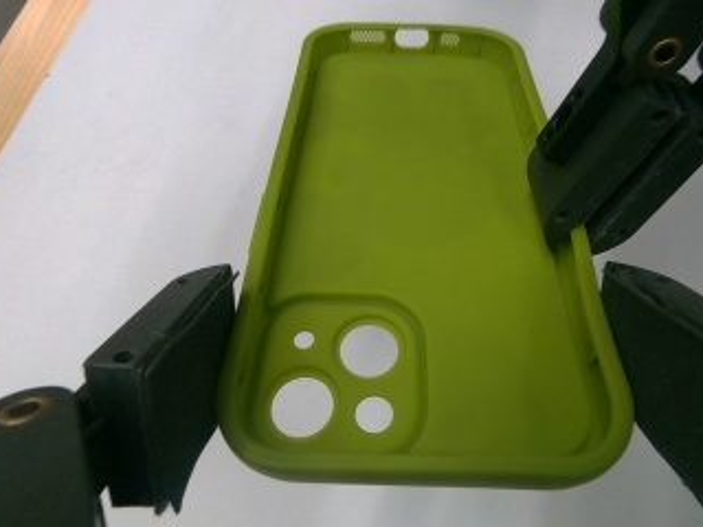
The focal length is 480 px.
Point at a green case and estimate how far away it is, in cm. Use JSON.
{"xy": [403, 266], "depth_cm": 10.0}
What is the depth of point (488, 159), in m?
0.13
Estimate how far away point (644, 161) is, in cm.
9.8
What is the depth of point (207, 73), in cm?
30.1
